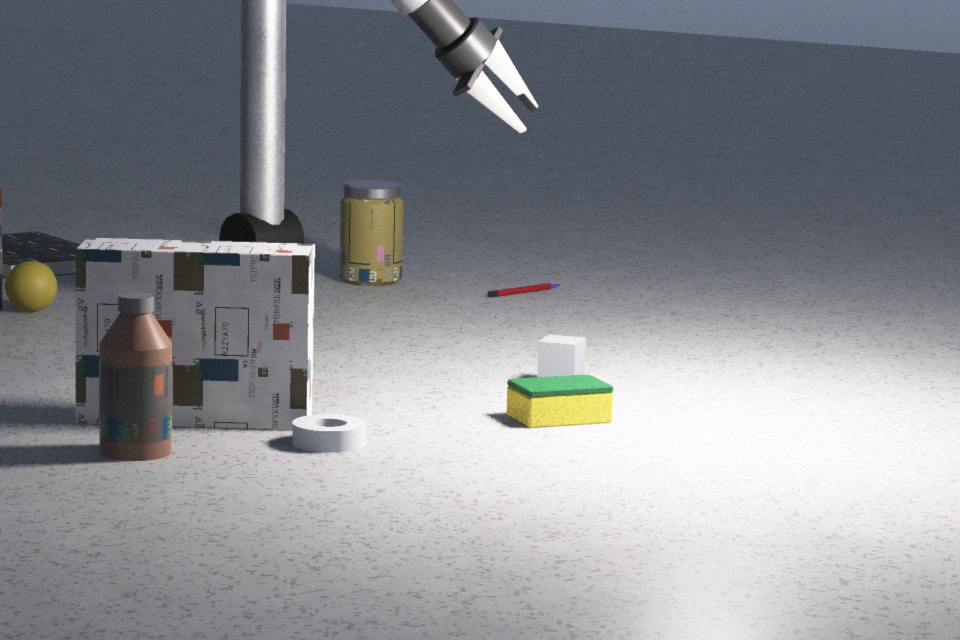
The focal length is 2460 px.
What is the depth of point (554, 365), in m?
2.41
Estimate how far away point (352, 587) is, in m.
1.75
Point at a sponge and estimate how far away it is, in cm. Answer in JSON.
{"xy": [559, 401], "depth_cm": 225.6}
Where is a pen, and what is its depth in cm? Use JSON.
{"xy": [521, 290], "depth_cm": 292.9}
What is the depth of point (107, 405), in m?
2.09
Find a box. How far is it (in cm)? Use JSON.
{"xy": [209, 325], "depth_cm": 219.8}
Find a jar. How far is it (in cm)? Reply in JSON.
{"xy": [371, 233], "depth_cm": 293.5}
